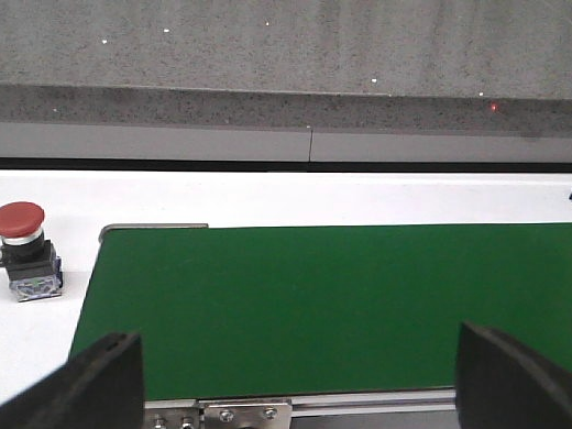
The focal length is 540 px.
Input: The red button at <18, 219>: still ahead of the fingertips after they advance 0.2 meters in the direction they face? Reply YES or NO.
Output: YES
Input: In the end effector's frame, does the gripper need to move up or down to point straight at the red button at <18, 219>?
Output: To aim directly at the red button at <18, 219>, the end effector must shift, in its own frame, down.
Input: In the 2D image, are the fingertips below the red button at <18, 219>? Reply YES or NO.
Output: YES.
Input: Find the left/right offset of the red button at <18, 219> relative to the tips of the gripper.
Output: 8.0 inches left to line up with the red button at <18, 219>.
